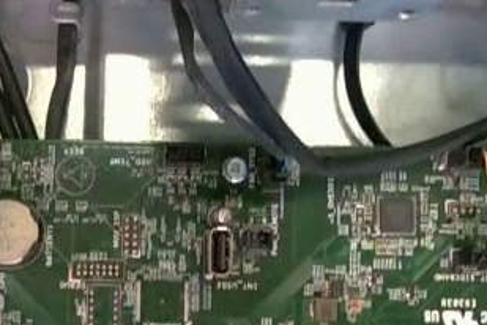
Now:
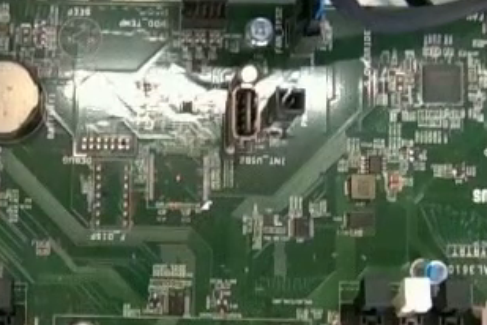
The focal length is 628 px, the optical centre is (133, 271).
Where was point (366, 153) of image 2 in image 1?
[329, 279]
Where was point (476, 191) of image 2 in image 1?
[427, 312]
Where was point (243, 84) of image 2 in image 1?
[218, 226]
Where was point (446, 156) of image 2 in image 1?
[400, 281]
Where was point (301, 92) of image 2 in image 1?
[270, 230]
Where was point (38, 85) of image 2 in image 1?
[38, 221]
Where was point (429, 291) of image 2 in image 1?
out of view
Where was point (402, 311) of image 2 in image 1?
out of view
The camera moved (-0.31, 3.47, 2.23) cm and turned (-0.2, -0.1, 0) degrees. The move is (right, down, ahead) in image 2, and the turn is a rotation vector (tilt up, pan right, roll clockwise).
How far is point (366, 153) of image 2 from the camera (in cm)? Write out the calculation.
Same point in image 1: (329, 279)
Lens distortion: small
Without the rotation = (329, 279) rotated by (0.2, 0.1, 0) degrees = (330, 277)
Parallax in y = 277 − 153 = 124 px
Pixels from centre = 277 − 271 = 6 px
Depth = (focal length × move down − pixels from centre × move ahead) ÷ parallax = (628 × 3.47 − 6 × 2.23) ÷ 124 = (2179.16 − 13.38) ÷ 124 = 2165.78 ÷ 124 = 17.5 cm
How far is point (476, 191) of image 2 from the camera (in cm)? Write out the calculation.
Same point in image 1: (427, 312)
Lens distortion: small
Without the rotation = (427, 312) rotated by (0.2, 0.1, 0) degrees = (428, 310)
Parallax in y = 310 − 191 = 119 px
Pixels from centre = 310 − 271 = 39 px
Depth = (focal length × move down − pixels from centre × move ahead) ÷ parallax = (628 × 3.47 − 39 × 2.23) ÷ 119 = (2179.16 − 86.97) ÷ 119 = 2092.19 ÷ 119 = 17.6 cm
